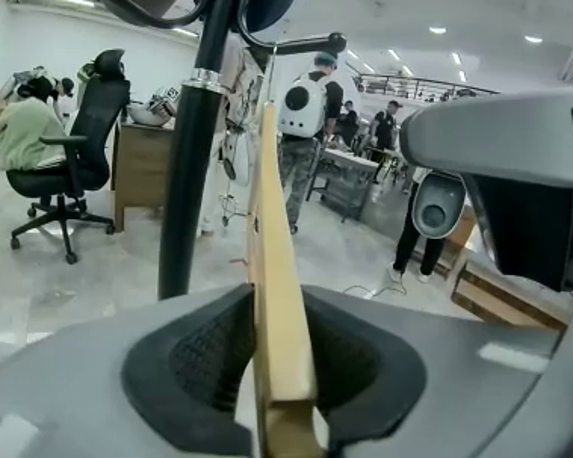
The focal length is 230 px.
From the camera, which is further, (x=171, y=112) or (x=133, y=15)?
(x=171, y=112)

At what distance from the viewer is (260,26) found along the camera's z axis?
21.2 centimetres

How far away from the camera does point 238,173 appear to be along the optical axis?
1.507 metres

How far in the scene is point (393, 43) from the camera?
2.740 meters

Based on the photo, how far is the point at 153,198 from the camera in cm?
144.8

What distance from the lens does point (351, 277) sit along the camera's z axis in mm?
1852

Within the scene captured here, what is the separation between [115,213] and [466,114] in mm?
1760

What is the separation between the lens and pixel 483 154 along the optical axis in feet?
0.220

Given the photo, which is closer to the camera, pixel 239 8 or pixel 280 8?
pixel 239 8

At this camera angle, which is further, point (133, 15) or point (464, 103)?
point (133, 15)

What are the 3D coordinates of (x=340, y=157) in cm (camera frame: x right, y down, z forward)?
(77.3, -97.1, 303.7)

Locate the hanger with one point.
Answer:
[268,198]

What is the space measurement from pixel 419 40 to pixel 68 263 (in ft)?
15.668

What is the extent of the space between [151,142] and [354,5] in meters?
3.056

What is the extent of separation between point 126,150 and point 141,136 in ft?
0.421

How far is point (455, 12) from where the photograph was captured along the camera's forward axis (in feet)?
5.350

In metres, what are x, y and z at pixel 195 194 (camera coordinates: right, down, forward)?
(-0.116, -0.042, 0.277)

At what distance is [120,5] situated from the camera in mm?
121

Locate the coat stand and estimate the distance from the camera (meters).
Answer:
(204,111), 0.225 meters
